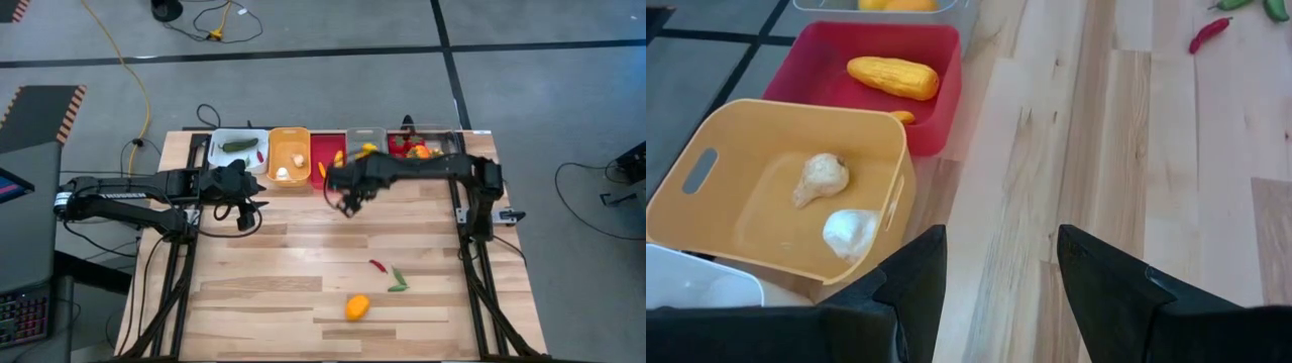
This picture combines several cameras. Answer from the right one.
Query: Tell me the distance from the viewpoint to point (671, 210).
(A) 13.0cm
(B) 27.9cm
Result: B
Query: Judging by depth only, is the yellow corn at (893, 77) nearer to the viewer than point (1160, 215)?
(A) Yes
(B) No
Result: B
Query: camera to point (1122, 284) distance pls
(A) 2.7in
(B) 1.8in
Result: A
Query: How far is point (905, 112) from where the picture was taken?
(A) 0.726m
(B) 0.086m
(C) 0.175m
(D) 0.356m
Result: D
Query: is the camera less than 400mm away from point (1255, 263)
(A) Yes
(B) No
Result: A
